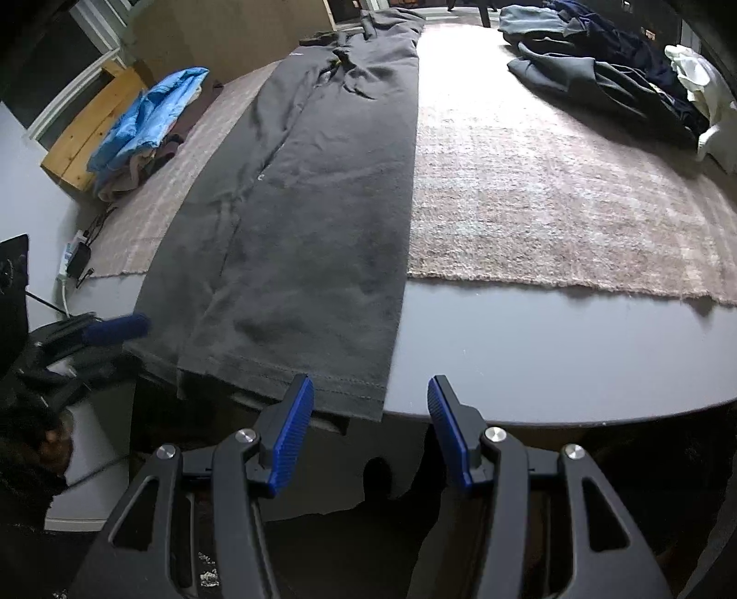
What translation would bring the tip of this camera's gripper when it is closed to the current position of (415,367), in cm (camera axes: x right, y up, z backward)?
(2.3, 0.7, -1.3)

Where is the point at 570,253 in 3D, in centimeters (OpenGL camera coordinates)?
(11.3, 3.1, -12.7)

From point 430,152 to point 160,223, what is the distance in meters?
0.31

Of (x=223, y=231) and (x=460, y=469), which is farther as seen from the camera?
(x=223, y=231)

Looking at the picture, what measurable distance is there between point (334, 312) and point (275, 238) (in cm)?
7.2

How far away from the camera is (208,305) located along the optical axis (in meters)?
0.19

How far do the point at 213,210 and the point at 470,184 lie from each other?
0.22 metres

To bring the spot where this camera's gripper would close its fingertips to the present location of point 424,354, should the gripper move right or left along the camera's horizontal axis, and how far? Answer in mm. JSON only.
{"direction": "right", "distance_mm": 27}

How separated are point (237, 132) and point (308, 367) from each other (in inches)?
12.37

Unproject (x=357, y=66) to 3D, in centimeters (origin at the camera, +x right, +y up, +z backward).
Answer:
(-1.5, 30.7, -26.0)

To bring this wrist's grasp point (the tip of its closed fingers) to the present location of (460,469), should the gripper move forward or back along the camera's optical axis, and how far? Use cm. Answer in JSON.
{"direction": "back", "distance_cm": 6.2}

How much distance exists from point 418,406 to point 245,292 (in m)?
0.13

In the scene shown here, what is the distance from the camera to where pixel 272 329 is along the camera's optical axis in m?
0.16

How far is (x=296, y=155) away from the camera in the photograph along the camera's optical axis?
0.21 metres

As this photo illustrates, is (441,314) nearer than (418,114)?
Yes

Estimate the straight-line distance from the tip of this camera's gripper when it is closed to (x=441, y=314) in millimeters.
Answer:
53

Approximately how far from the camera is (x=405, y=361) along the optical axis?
14.5cm

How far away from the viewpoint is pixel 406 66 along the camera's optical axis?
0.768ft

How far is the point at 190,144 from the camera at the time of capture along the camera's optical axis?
346mm

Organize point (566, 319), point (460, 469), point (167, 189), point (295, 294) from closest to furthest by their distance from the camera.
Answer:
point (460, 469), point (566, 319), point (295, 294), point (167, 189)

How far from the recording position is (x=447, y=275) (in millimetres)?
145

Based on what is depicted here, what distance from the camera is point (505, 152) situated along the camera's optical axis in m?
0.16

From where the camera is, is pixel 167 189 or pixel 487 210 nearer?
pixel 487 210

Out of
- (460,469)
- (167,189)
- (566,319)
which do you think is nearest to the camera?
(460,469)

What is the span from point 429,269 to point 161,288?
22.5 cm

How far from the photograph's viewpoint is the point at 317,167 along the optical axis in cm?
19.5

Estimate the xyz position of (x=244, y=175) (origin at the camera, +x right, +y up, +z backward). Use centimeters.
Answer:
(-11.7, 12.6, -22.7)
